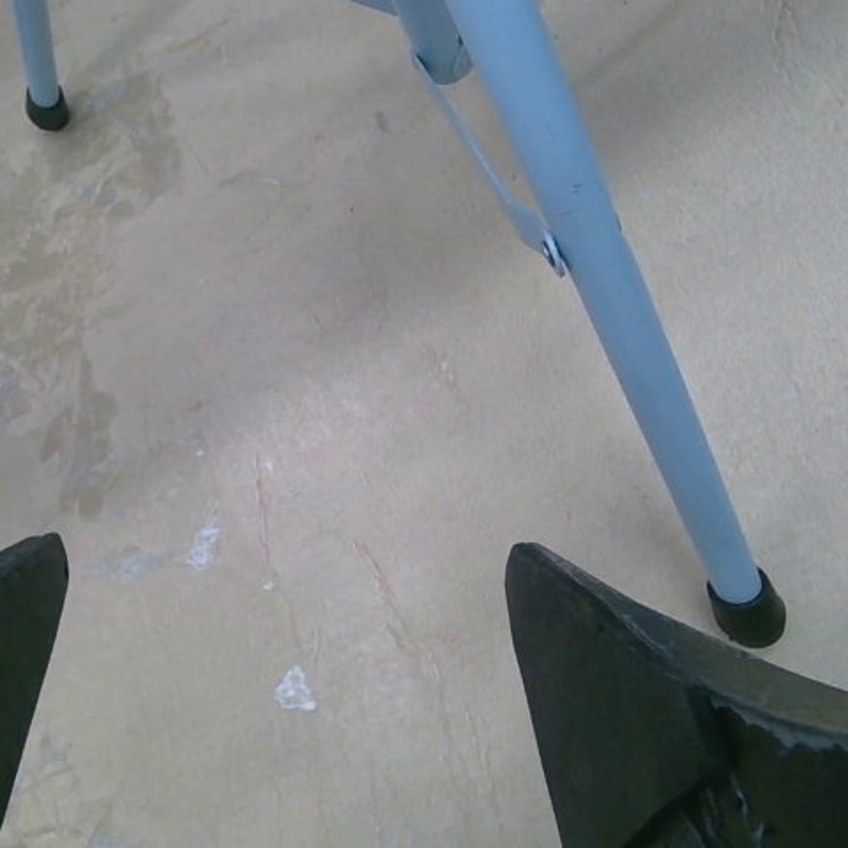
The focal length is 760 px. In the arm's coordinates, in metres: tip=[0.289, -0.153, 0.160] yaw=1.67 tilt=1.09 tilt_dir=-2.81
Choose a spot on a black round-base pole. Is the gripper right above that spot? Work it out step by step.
Black round-base pole: pixel (751, 622)
Where the gripper would land: (458, 568)
Offset right in the image ~ 0.094 m
Offset up in the image ~ -0.016 m
Image right, in the arm's axes = (cos(yaw), sin(yaw)) = (cos(1.67), sin(1.67)) = (-0.099, 0.995)
Image up, in the arm's axes = (-sin(yaw), cos(yaw)) = (-0.995, -0.099)
Move = offset right * image right + offset up * image up = 0.094 * (-0.099, 0.995) + (-0.016) * (-0.995, -0.099) = (0.007, 0.095) m
New position = tip + move = (0.289, -0.153) + (0.007, 0.095) = (0.296, -0.058) m
Distance to move = sqrt(0.007**2 + 0.095**2) = 0.095 m
Lined up (within 0.02 m)? 0.095 >= 0.02, so no
